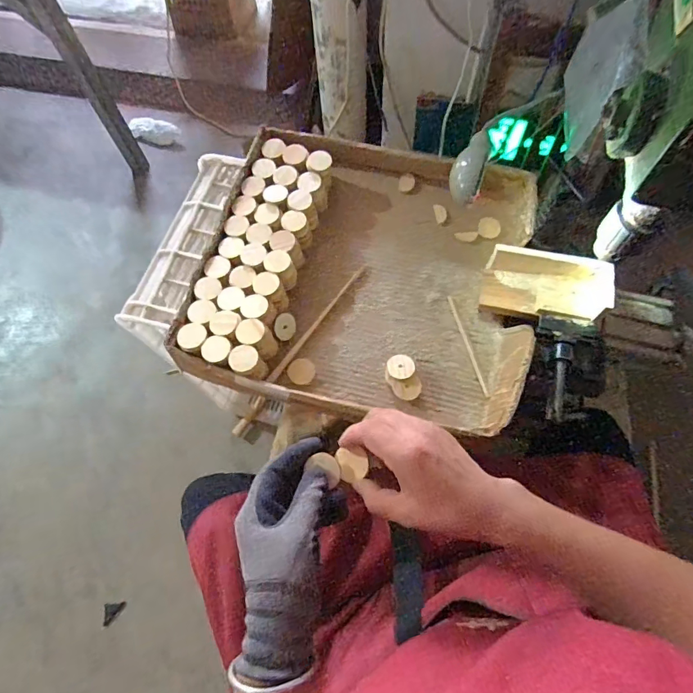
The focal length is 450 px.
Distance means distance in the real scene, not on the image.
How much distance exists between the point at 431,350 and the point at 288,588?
1.148ft

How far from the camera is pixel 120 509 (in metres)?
1.10

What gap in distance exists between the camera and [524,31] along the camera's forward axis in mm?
632

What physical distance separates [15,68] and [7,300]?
3.221 ft

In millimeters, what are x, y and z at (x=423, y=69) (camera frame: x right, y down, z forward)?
(150, -537, 873)

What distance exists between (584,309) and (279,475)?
42.9 cm

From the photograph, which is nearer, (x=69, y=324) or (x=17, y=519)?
(x=17, y=519)

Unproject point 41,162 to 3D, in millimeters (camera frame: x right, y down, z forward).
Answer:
(-1076, -650, 1592)

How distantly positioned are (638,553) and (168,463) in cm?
103.0

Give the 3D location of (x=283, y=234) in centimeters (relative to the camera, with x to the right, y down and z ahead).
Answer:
(-8.6, -15.4, 62.0)

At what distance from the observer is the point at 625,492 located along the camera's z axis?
585mm

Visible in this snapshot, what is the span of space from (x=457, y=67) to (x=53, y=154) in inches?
57.93

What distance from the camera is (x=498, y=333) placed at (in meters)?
0.61

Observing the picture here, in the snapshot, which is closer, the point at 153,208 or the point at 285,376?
the point at 285,376

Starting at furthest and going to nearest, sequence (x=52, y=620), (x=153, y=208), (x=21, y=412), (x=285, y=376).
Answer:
(x=153, y=208) > (x=21, y=412) > (x=52, y=620) > (x=285, y=376)

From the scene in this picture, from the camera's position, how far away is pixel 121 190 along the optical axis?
155.2cm

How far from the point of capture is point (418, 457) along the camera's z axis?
356 millimetres

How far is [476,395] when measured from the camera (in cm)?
57.8

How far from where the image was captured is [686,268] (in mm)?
1128

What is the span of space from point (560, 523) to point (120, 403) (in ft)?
3.52

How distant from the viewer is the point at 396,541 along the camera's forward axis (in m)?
0.54

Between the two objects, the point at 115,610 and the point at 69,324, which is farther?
the point at 69,324

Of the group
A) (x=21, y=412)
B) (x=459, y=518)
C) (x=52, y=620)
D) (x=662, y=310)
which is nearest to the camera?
(x=459, y=518)
